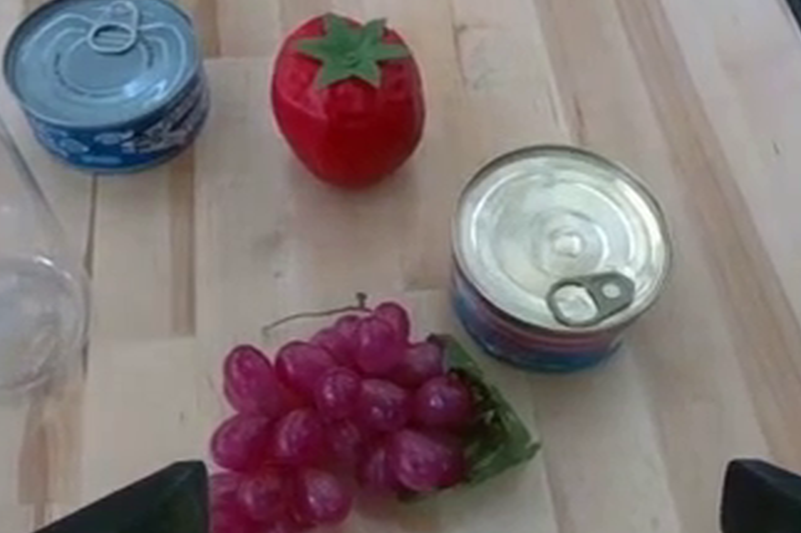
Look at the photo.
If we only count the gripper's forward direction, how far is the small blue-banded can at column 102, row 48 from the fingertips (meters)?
~0.283 m
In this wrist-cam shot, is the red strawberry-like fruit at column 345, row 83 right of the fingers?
no
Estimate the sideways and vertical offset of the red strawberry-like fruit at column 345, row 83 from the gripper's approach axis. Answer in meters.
left by 0.032 m, up by 0.046 m
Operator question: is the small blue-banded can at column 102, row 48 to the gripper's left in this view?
yes
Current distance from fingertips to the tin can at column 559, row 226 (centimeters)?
~21.9 cm
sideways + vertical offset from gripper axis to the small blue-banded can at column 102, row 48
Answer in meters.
left by 0.142 m, up by 0.060 m
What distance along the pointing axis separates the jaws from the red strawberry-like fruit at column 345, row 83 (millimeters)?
~236 mm
